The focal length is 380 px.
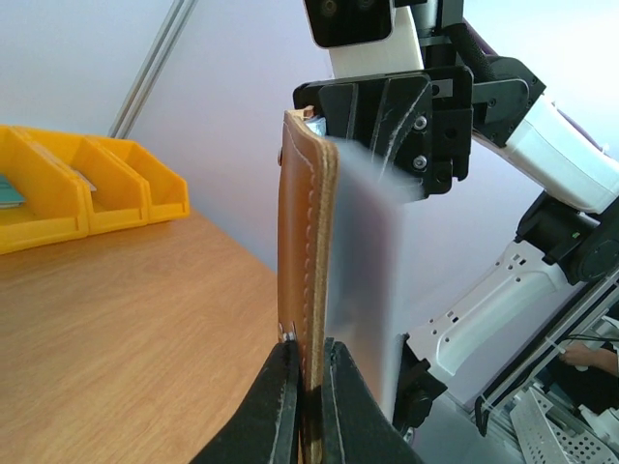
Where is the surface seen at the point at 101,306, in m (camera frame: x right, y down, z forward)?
(-0.243, 0.092, 0.445)

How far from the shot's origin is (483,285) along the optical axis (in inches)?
18.24

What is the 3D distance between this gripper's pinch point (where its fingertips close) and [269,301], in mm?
614

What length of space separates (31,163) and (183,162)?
1.285ft

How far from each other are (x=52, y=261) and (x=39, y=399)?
0.193 metres

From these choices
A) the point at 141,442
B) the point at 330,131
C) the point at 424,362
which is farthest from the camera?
the point at 424,362

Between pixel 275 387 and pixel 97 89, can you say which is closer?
pixel 275 387

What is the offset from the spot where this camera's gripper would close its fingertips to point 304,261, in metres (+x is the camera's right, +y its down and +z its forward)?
(-0.001, -0.027, -0.011)

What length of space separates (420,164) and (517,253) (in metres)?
0.324

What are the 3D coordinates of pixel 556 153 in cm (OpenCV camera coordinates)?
(22.8, -6.9, 34.2)

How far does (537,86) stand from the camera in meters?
0.292

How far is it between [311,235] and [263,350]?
522 mm

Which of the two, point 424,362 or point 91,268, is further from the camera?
point 91,268

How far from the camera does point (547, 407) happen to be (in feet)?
2.878

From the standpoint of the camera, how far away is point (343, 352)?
0.085 meters

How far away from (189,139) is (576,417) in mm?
1372

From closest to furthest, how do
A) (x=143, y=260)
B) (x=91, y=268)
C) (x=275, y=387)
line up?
(x=275, y=387)
(x=91, y=268)
(x=143, y=260)

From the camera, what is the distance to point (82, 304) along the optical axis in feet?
1.420

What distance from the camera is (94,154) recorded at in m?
0.611

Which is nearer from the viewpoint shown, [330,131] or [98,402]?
[330,131]

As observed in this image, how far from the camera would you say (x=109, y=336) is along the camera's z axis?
41.6 centimetres

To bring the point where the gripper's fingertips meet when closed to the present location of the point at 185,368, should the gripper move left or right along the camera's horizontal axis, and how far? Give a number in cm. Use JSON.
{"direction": "left", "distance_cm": 14.3}

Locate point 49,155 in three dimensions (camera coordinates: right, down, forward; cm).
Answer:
(-34.3, -9.9, 50.1)

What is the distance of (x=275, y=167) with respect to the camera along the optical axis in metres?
0.818

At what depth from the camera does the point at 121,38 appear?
0.748 meters

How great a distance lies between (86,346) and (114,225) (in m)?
0.211

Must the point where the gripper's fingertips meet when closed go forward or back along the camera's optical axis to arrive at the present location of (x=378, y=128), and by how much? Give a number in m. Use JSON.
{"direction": "forward", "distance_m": 0.083}
